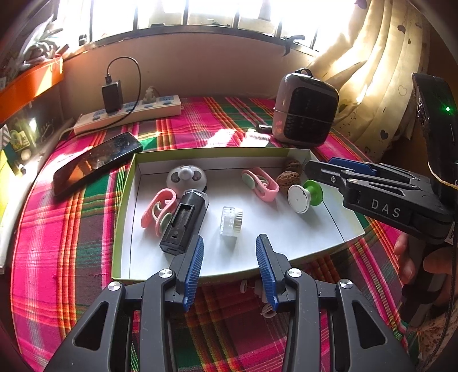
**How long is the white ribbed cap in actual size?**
2.7 centimetres

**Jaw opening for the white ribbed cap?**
1.8 centimetres

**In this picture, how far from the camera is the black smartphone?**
20.3 centimetres

